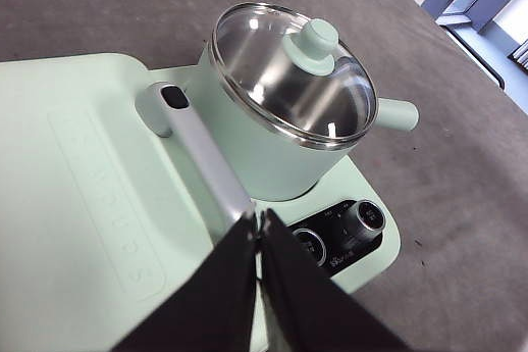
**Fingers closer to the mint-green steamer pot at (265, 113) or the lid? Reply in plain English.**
It would be the mint-green steamer pot.

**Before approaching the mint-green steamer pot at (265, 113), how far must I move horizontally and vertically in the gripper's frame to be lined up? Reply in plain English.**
Move the gripper 4 mm right and 46 mm down.

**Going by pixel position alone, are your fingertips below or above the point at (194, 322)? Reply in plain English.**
In the photo, the fingertips are above the point at (194, 322).

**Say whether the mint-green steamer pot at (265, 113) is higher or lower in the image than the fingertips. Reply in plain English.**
The mint-green steamer pot at (265, 113) is higher in the image.

